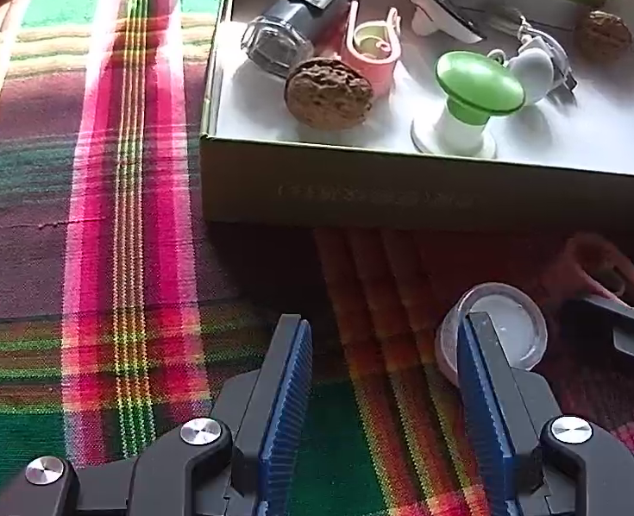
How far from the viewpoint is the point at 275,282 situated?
5.98 inches

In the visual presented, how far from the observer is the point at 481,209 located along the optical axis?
15.7cm

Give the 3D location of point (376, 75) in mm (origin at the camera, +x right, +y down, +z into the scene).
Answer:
(21, -67, 187)

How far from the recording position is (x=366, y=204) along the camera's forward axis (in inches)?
6.00

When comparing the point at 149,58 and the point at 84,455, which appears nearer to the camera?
the point at 84,455

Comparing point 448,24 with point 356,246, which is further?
point 448,24

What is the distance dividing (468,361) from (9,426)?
11.4cm

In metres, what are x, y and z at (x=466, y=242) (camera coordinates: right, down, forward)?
(0.048, -0.004, 0.168)

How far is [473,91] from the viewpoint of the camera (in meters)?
0.16

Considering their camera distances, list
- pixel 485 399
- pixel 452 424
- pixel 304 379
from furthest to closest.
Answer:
1. pixel 452 424
2. pixel 304 379
3. pixel 485 399

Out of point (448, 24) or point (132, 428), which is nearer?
point (132, 428)

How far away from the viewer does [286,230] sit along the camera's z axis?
16.2cm

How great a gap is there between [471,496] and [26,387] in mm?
119

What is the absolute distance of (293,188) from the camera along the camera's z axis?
0.14m

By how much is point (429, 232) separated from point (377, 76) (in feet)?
0.21

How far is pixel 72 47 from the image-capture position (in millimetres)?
191

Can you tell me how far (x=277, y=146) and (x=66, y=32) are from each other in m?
0.14

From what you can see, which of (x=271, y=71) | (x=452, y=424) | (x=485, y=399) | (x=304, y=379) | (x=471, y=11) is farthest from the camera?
(x=471, y=11)

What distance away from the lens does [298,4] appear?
0.617ft

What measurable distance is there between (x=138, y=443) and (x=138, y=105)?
11.9cm

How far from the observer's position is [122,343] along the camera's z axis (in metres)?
0.14

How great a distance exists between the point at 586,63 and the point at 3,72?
0.28 m

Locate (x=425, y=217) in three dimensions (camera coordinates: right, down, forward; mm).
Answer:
(33, -12, 160)
